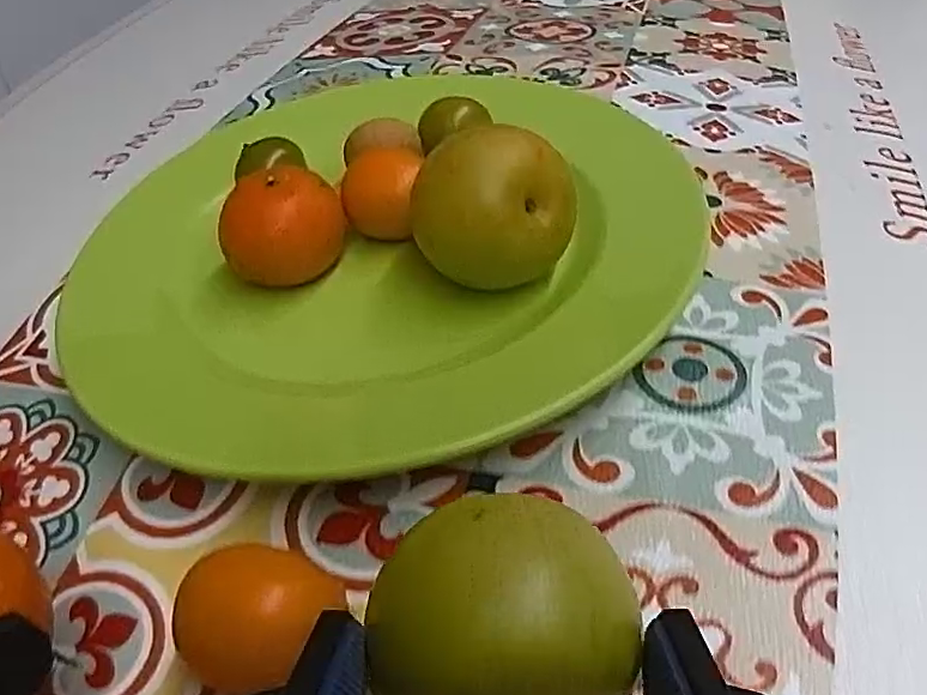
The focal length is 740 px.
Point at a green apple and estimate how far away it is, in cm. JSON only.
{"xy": [503, 609], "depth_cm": 11.0}
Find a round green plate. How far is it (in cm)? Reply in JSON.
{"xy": [363, 370], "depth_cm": 20.2}
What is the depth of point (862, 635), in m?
0.147
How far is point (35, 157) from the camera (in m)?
0.358
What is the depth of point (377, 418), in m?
0.176
